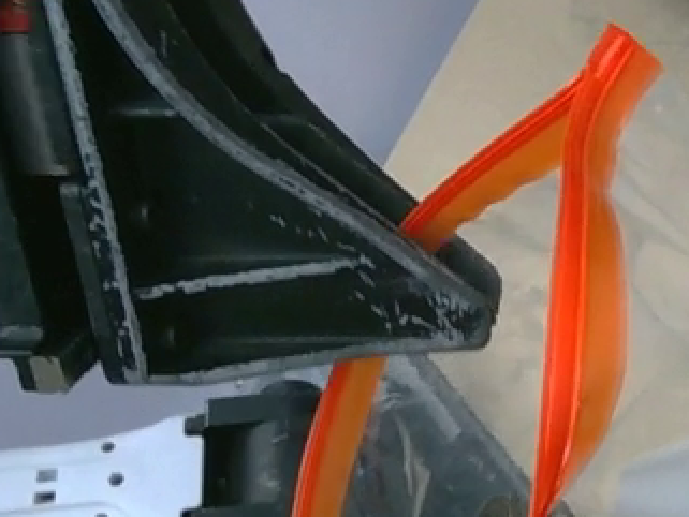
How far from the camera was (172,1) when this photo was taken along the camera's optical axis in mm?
218

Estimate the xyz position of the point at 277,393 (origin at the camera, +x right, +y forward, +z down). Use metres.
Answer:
(-0.030, 0.465, 0.065)

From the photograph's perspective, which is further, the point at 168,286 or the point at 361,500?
the point at 361,500

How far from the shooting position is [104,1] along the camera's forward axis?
0.616 feet

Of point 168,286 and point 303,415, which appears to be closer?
point 168,286

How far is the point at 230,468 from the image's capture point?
43.7 cm

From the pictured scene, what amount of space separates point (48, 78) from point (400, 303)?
0.08 m

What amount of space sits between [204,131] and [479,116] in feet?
1.47

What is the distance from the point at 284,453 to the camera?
17.28 inches

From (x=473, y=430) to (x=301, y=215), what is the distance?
347 millimetres

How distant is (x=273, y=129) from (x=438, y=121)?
467 mm

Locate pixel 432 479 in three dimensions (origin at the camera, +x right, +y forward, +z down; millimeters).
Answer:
(50, 522, 124)

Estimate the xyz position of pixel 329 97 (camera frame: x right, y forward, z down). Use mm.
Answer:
(-8, 708, -118)

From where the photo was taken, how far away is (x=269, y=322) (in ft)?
0.72

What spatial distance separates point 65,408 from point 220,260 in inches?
22.85

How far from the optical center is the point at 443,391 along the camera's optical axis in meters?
0.56

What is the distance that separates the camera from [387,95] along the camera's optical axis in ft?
2.36

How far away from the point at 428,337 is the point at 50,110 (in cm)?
9.1

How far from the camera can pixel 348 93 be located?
27.94 inches

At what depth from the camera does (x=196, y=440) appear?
1.465 feet
